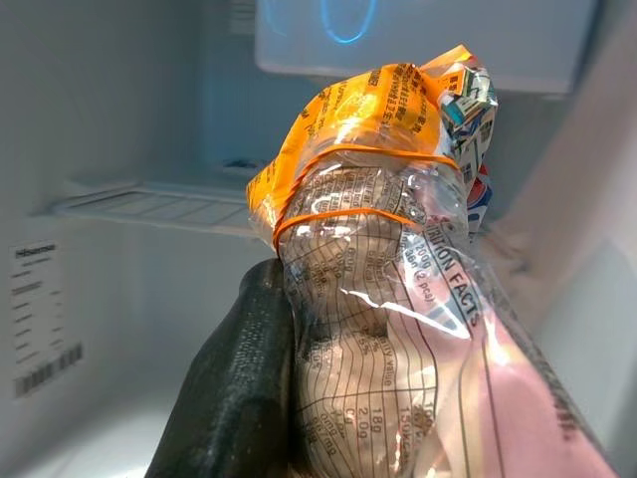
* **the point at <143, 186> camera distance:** 0.364m
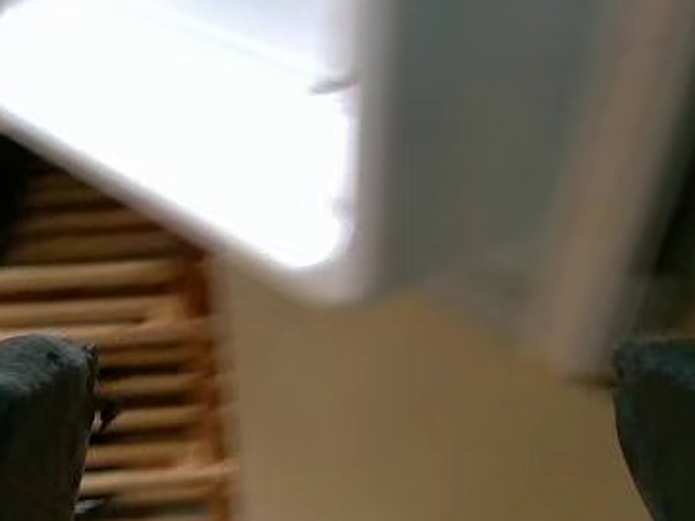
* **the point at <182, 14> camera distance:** 0.293m
